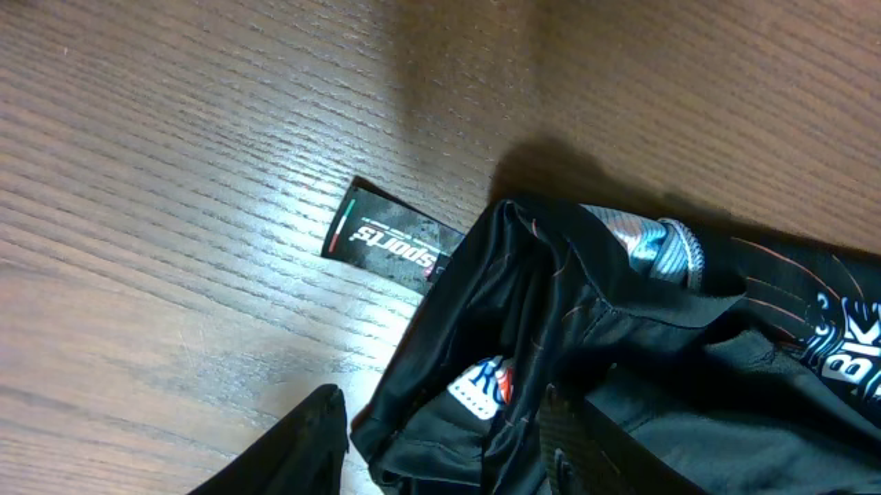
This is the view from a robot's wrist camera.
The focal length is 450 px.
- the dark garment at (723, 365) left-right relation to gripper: Right
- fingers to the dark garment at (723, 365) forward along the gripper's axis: 7.5 centimetres
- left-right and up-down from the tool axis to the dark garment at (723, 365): Right by 11.8 centimetres, then down by 5.4 centimetres
